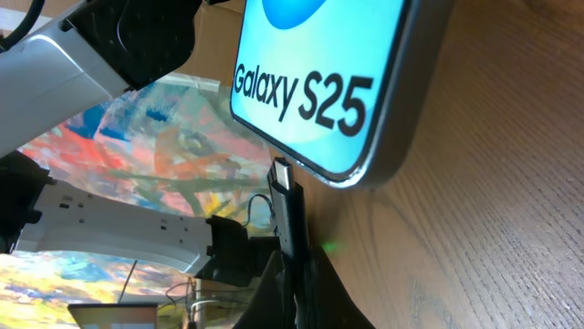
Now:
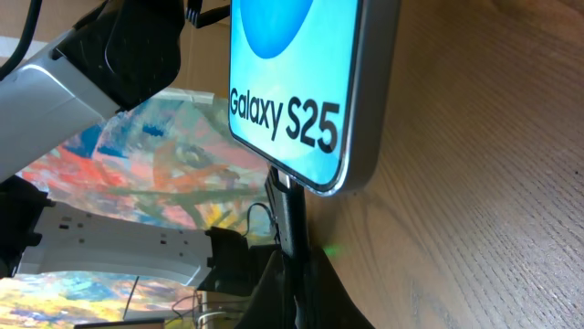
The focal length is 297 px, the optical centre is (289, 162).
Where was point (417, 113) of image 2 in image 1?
[432, 112]
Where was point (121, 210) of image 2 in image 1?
[120, 193]
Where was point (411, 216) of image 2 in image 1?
[418, 216]
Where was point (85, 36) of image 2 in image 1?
[97, 8]
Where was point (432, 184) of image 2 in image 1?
[444, 185]
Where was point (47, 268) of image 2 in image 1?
[46, 246]
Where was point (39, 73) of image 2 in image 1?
[48, 45]
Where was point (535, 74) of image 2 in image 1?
[563, 77]
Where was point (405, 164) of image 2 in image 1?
[416, 164]
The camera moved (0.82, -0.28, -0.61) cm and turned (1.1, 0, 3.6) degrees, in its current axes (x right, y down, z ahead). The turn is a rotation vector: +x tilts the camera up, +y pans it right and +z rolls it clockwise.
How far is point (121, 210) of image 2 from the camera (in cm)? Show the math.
Same point in image 1: (120, 193)
Lens distortion: small
Without the rotation = (120, 193) rotated by (-1.1, 0, -3.6) degrees = (122, 209)
Shift in x = 122 - 121 = 1 px, too small to triangulate
Estimated depth ≈ 119.3 cm
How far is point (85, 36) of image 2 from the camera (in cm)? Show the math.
Same point in image 1: (97, 8)
Lens distortion: small
Without the rotation = (97, 8) rotated by (-1.1, 0, -3.6) degrees = (90, 27)
Shift in y = 27 - 36 = -9 px, too small to triangulate
Estimated depth ≈ 17.5 cm
